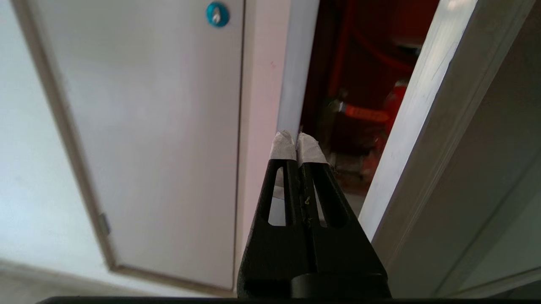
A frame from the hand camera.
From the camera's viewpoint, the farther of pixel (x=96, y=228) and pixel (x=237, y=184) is pixel (x=96, y=228).
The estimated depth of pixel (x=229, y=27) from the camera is 611 mm.
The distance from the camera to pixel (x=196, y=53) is 654 mm.
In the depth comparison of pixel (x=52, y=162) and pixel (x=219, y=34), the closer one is pixel (x=219, y=34).
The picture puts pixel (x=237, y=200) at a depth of 871 mm.
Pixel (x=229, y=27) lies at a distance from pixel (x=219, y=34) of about 31 mm.
